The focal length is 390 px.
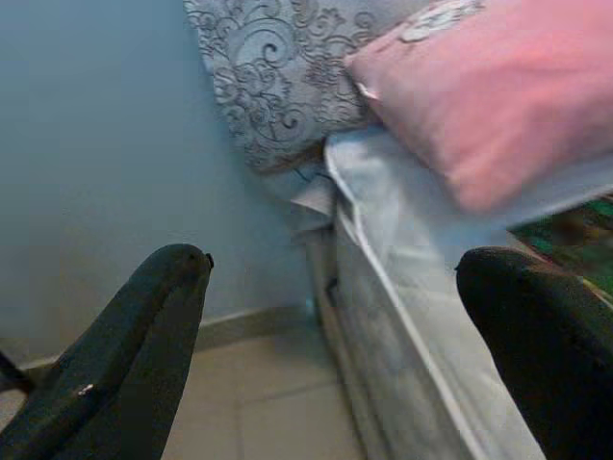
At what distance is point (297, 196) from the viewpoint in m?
0.583

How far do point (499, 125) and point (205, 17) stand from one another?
36.7cm

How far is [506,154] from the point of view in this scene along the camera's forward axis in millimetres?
272

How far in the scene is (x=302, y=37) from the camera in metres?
0.467

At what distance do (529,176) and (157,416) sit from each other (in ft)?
0.926

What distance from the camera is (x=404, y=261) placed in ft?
1.219

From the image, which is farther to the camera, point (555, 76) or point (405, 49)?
point (405, 49)

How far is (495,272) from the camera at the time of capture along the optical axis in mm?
86

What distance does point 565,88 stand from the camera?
272 millimetres

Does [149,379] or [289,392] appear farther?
[289,392]

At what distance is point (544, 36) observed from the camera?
11.98 inches

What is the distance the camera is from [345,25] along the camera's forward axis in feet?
1.551

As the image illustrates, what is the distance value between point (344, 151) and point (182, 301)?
1.454 ft

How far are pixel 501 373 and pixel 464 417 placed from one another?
218 mm

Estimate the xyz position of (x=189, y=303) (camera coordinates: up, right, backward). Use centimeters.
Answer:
(-1.7, -2.6, -8.8)

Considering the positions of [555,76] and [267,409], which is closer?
[555,76]

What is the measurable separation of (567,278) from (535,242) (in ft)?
0.855

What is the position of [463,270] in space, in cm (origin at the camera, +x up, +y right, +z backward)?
(-1.1, 4.1, -10.1)

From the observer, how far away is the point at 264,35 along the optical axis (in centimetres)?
46.3

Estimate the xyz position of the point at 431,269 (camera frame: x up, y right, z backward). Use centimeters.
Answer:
(-3.5, 11.0, -34.4)

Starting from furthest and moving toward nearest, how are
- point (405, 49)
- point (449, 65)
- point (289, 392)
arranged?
point (289, 392) > point (405, 49) > point (449, 65)

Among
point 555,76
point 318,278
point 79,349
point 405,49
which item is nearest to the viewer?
point 79,349

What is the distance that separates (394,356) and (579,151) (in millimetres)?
236
